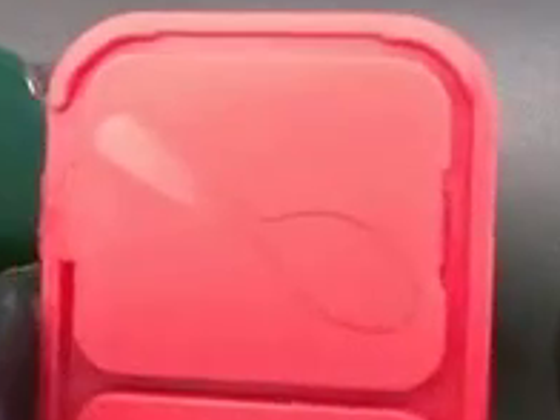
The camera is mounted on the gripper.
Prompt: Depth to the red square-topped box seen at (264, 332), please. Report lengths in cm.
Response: 8.5 centimetres

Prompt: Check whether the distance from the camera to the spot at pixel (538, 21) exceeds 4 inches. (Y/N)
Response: Y

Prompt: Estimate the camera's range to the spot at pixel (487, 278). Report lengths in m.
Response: 0.086 metres

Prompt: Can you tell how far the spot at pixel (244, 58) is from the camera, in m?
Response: 0.085 metres

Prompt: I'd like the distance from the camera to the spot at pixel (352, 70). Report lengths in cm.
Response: 8.4 centimetres

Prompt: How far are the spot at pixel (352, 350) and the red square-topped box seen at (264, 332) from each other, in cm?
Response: 0.8 centimetres

